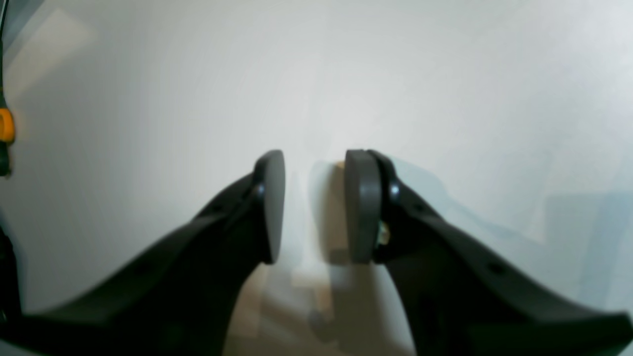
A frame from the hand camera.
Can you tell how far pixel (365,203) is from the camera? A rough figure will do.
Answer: The depth is 9 cm.
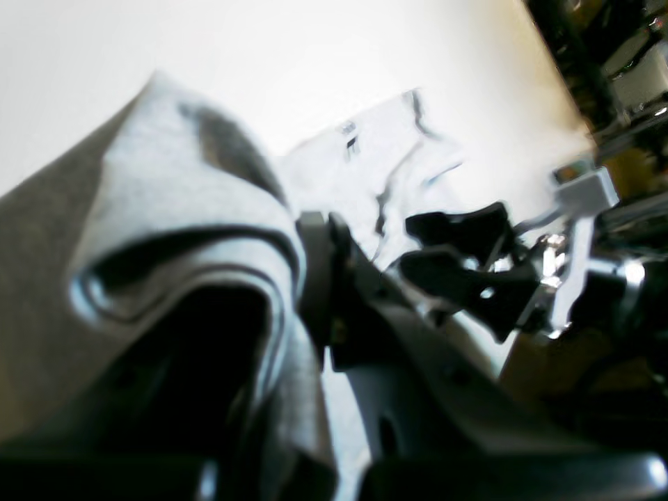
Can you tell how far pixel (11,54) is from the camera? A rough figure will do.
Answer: The depth is 17 cm.
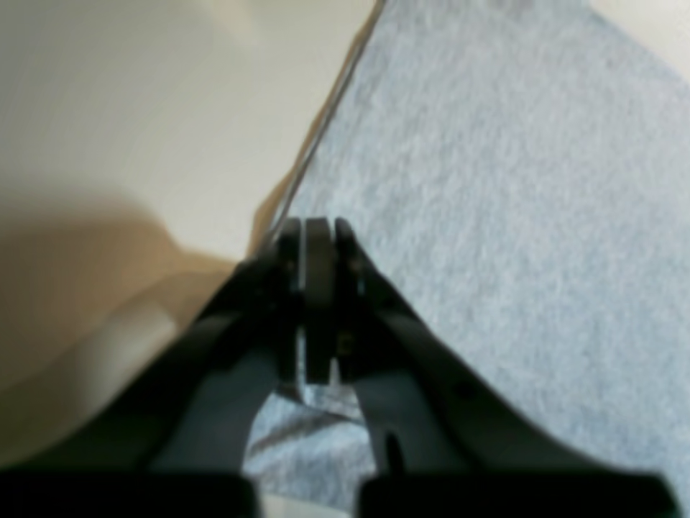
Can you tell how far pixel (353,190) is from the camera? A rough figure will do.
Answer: The depth is 20 cm.
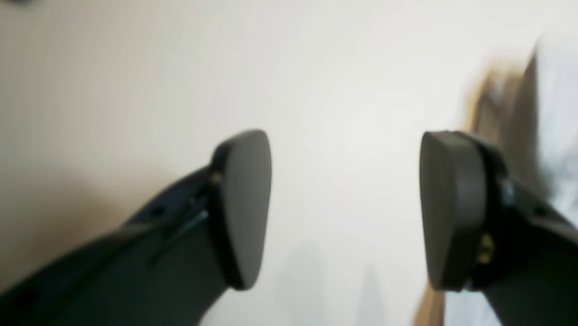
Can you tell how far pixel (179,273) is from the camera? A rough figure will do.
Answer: The depth is 8 cm.
